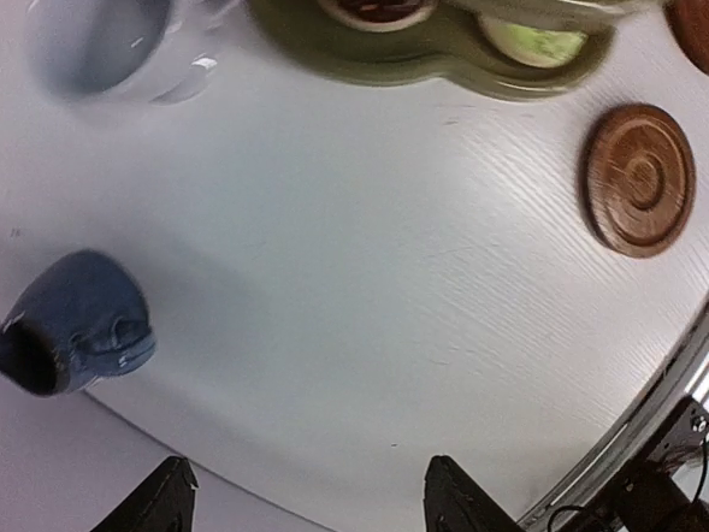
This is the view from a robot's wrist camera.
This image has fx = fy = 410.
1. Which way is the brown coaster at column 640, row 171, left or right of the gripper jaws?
It's right for the brown coaster at column 640, row 171.
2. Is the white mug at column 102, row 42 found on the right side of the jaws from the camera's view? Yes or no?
no
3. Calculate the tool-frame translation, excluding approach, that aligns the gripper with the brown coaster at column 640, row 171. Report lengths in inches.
Shift 8.9 inches to the right and 2.2 inches up.
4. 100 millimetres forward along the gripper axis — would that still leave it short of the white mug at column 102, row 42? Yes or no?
yes
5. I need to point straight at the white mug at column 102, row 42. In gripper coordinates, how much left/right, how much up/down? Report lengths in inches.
In the gripper frame, pointing the fingers straight at the white mug at column 102, row 42 calls for a shift of 4.5 inches to the left and 4.8 inches up.
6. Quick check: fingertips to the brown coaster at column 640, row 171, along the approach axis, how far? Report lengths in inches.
Close to 6.3 inches.
